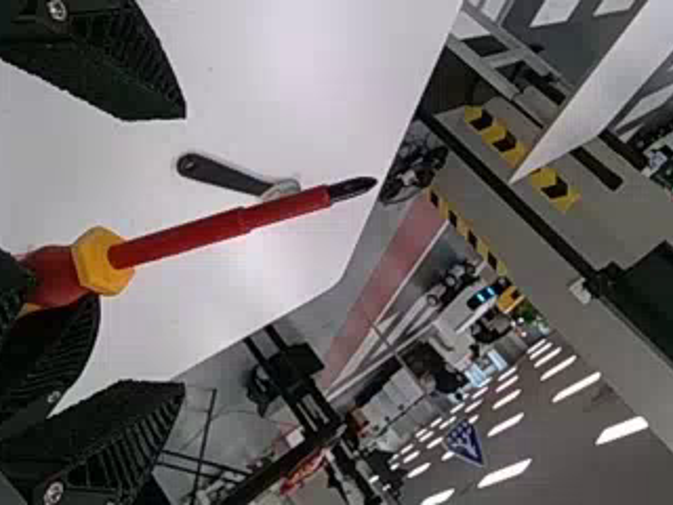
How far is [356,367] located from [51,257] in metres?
7.649

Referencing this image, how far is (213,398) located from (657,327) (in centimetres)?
316.4

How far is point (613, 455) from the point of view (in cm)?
421.6

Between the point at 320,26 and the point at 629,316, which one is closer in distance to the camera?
the point at 320,26

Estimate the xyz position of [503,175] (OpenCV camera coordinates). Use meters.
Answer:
(0.957, -0.440, 2.568)

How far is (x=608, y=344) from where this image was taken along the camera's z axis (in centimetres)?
243.3

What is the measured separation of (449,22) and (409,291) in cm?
555.0

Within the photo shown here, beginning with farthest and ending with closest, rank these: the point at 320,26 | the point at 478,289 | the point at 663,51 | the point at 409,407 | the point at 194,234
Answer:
the point at 409,407
the point at 478,289
the point at 663,51
the point at 320,26
the point at 194,234

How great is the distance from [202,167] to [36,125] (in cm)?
14.2

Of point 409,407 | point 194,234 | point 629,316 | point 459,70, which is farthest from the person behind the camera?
point 409,407

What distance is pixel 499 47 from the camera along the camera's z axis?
7.545ft

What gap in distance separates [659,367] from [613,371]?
250 millimetres

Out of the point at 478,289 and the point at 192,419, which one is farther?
the point at 478,289

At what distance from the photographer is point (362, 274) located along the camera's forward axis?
4.190 meters

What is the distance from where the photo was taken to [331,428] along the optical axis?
165.8 cm

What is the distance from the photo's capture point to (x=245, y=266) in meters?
0.665

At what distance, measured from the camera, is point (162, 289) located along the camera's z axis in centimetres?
57.4

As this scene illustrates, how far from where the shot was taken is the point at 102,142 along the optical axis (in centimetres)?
35.5

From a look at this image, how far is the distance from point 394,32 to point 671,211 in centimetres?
268.2

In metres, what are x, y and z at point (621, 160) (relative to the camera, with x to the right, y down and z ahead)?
(1.627, -0.523, 2.520)

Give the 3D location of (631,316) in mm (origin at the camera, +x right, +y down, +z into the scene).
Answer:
(1012, 221, 1511)

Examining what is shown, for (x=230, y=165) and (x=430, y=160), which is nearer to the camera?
(x=230, y=165)

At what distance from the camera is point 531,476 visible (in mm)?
5216
